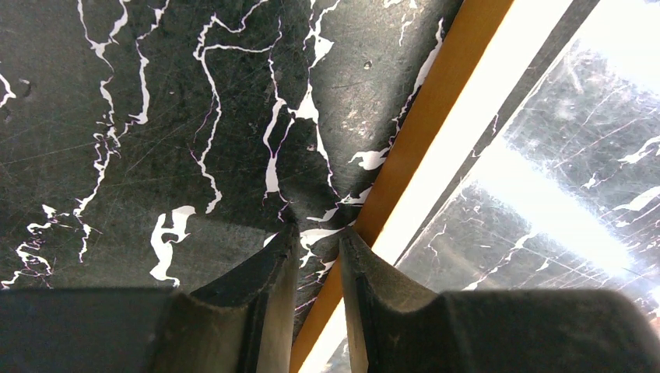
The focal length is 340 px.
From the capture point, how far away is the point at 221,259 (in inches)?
6.10

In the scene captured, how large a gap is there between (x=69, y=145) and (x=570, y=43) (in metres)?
0.17

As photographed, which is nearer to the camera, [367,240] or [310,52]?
[310,52]

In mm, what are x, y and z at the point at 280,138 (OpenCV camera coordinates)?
(-15, -18, 116)

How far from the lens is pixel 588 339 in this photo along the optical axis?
0.03 metres

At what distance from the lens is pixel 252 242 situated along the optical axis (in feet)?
0.49

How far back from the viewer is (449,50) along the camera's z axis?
3.93 inches

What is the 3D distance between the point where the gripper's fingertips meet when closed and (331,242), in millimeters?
13

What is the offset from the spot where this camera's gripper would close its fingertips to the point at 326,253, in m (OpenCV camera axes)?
(0.004, 0.014, 0.015)

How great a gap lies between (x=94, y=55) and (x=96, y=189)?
5.0 centimetres

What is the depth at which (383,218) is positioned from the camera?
0.13 m

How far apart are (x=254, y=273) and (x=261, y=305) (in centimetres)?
2.2

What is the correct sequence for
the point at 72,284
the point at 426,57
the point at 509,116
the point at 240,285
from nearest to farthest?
the point at 240,285 < the point at 426,57 < the point at 509,116 < the point at 72,284

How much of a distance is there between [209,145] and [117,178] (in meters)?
0.04

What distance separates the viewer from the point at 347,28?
9.5 centimetres

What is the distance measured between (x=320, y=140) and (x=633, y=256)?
0.24 metres

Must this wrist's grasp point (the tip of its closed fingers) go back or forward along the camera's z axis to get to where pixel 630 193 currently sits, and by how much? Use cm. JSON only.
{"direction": "forward", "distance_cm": 2.1}

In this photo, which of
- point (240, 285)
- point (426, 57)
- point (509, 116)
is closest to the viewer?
point (240, 285)

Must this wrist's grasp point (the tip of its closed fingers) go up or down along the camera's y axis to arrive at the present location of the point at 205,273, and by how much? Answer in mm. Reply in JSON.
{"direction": "down", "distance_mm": 22}

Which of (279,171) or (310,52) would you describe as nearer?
(310,52)

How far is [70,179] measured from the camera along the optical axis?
114 mm

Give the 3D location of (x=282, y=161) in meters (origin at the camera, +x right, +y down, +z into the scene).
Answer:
(-0.015, -0.010, 0.123)

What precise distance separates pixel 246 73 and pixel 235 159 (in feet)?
0.11

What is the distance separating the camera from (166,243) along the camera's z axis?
0.467ft

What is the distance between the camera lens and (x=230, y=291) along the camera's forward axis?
0.07m

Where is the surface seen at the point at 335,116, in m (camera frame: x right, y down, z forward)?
(0.004, -0.025, 0.114)
